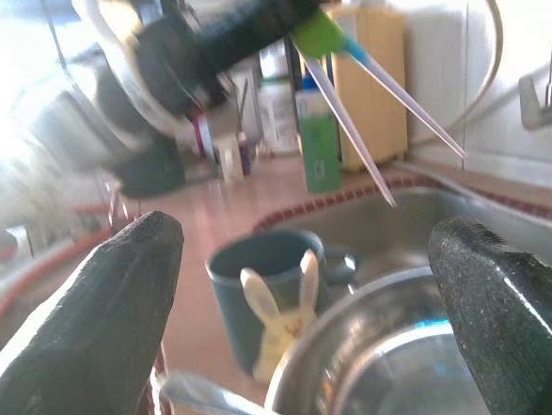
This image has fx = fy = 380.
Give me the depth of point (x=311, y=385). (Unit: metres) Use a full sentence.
From the viewpoint of this photo, point (x=311, y=385) is 0.190 metres away.
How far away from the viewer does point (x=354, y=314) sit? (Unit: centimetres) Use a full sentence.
In camera coordinates, point (x=354, y=314) has a depth of 21.2 centimetres.
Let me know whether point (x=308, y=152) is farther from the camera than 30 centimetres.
yep
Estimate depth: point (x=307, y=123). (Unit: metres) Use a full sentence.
Seen from the camera, point (x=307, y=123) lies at a depth of 0.628 metres.
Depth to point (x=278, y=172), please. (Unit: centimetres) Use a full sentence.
The range from the camera to point (x=278, y=172) is 84.8 centimetres.
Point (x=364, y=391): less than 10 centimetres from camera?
nope
